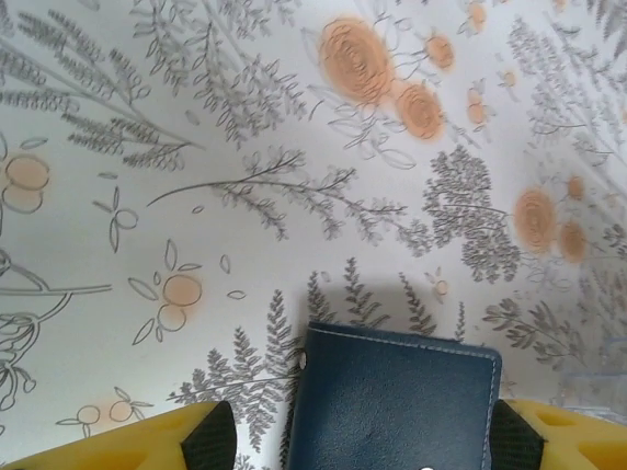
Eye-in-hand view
From the end effector fingertips to the wallet it is 3 inches.
